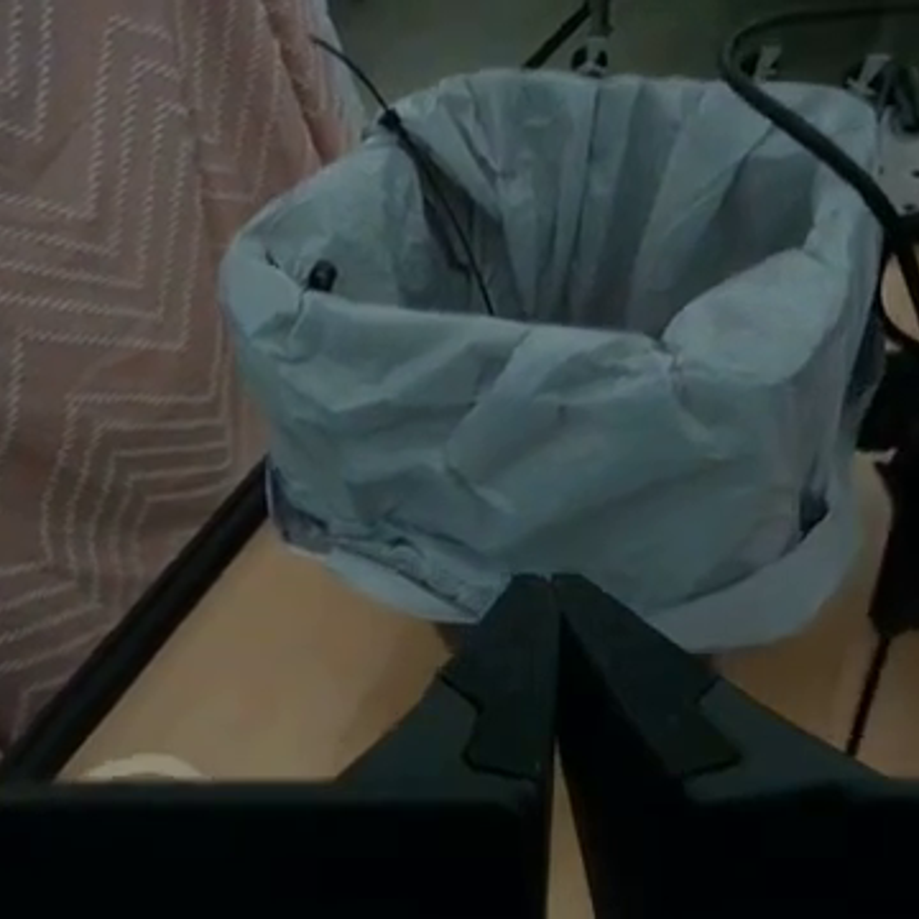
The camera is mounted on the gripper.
tool tip to the grey bag at (x=532, y=384) = 11.0 cm.
